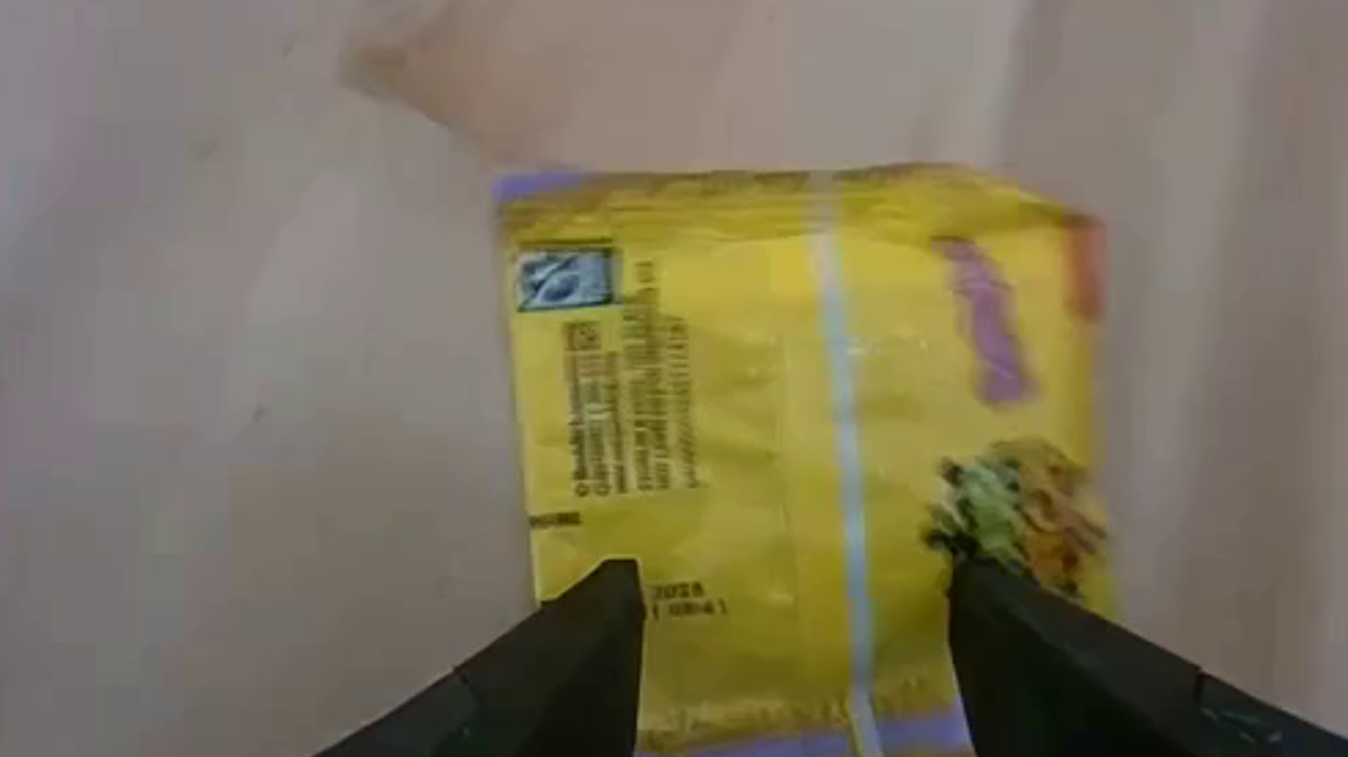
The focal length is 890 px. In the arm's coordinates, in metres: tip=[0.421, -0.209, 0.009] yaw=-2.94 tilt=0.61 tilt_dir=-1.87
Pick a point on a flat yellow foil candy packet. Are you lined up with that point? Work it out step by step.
Flat yellow foil candy packet: pixel (808, 462)
Where the gripper would land, going straight down: (800, 597)
Error right in the image ~ 0.001 m
Error up in the image ~ 0.016 m
Image right, in the arm's axes = (cos(yaw), sin(yaw)) = (cos(-2.94), sin(-2.94)) = (-0.980, -0.200)
Image up, in the arm's axes = (-sin(yaw), cos(yaw)) = (0.200, -0.980)
Move = error right * image right + error up * image up = 0.001 * (-0.980, -0.200) + 0.016 * (0.200, -0.980) = (0.002, -0.016) m
Goal = tip + move = (0.421, -0.209) + (0.002, -0.016) = (0.423, -0.225) m
Length of the move = sqrt(0.002**2 + (-0.016)**2) = 0.016 m
Lined up (within 0.02 m)? 0.016 < 0.02, so yes
